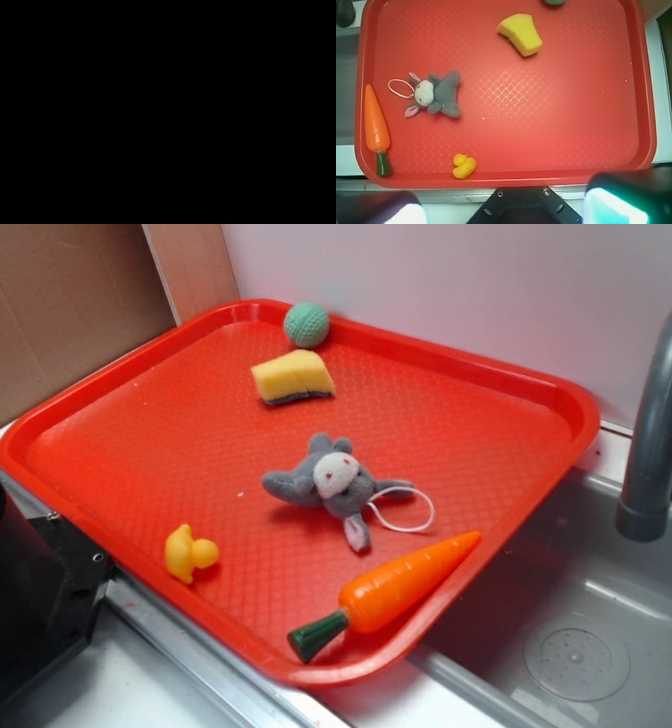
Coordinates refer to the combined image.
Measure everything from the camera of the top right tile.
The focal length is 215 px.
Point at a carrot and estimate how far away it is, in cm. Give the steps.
Pixel: (375, 126)
Endpoints: (371, 86), (382, 176)
Span in the image = √((382 − 371)² + (176 − 86)²) = 91 px
Actual span ≈ 12.1 cm
Depth = focal length × actual span ÷ span in the image = 215 × 12.1 ÷ 91 = 28.6 cm
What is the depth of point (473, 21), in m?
0.303
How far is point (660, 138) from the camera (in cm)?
30.2
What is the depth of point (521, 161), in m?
0.289
